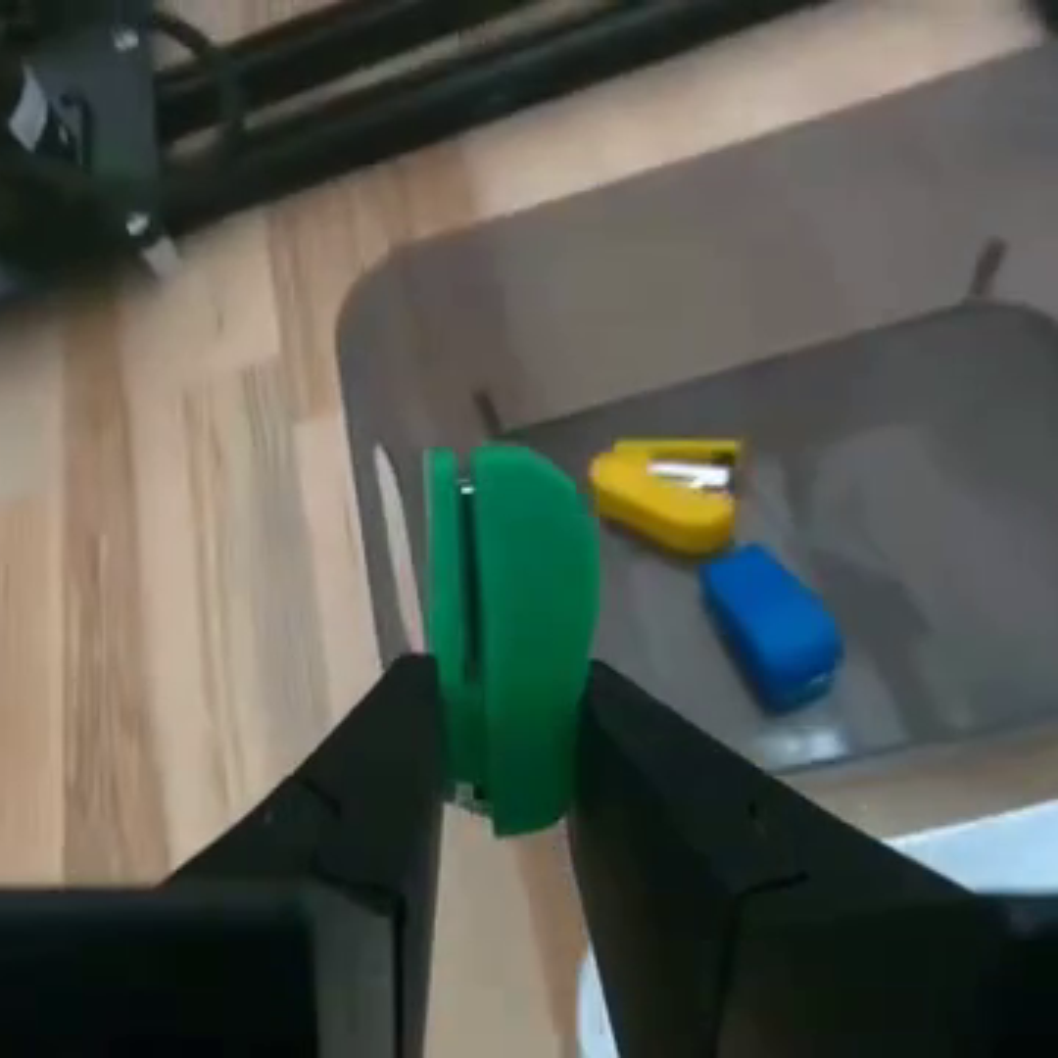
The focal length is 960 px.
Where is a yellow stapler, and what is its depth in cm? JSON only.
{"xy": [665, 492], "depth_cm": 25.0}
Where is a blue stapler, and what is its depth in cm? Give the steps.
Location: (768, 624)
Opposite edges: (732, 547), (816, 699)
Apparent size = √((816 - 732)² + (699 - 547)²) = 174 px
Real size ≈ 4.1 cm
Distance = focal length · real size / apparent size = 960 · 4.1 / 174 = 22.6 cm
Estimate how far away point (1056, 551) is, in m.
0.235
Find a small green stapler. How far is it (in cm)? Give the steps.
Location: (506, 624)
Opposite edges: (511, 445), (511, 836)
Apparent size = 836 - 445 = 391 px
Real size ≈ 3.8 cm
Distance = focal length · real size / apparent size = 960 · 3.8 / 391 = 9.3 cm
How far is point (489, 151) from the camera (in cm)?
34.8
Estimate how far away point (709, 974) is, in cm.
6.3
